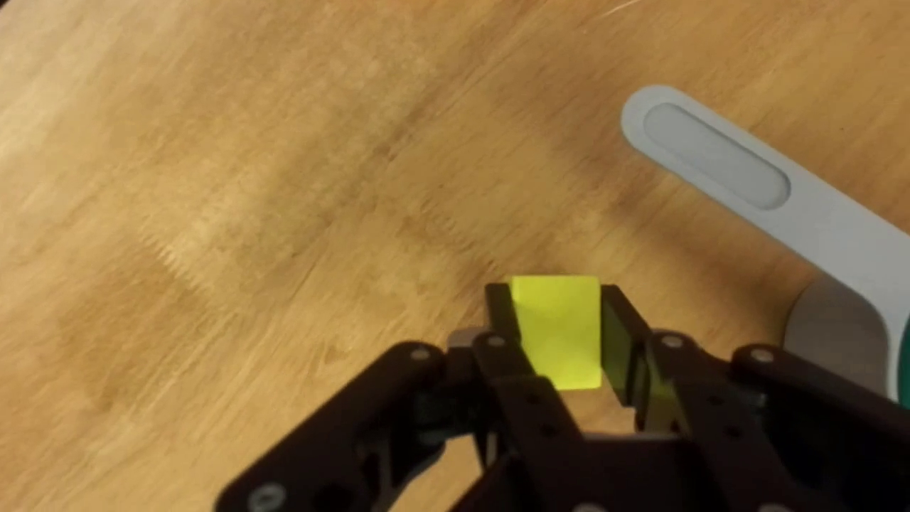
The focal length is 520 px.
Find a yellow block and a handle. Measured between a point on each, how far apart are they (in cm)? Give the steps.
Yellow block: at (557, 352), depth ≈ 15.6 cm
Handle: at (718, 159), depth ≈ 13.4 cm
Offset in the image plane ≈ 6.5 cm
Depth offset = 15.6 - 13.4 = 2.2 cm
Distance = √(offset in the image plane² + depth offset²) = √(6.5² + 2.2²) = 6.9 cm
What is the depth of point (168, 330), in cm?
19.3
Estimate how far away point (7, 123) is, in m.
0.196
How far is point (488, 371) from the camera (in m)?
0.112
